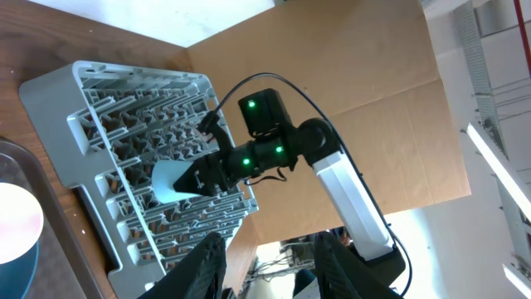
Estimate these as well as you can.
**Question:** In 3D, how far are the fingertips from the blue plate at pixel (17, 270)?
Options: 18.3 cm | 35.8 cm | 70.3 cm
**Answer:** 35.8 cm

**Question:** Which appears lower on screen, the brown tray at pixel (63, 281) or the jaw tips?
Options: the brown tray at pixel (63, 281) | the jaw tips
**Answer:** the brown tray at pixel (63, 281)

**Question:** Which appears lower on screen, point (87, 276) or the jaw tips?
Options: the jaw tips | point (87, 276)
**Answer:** point (87, 276)

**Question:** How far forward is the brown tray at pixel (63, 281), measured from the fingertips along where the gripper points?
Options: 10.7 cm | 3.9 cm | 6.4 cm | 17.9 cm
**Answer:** 17.9 cm

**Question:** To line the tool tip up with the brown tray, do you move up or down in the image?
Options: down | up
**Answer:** down

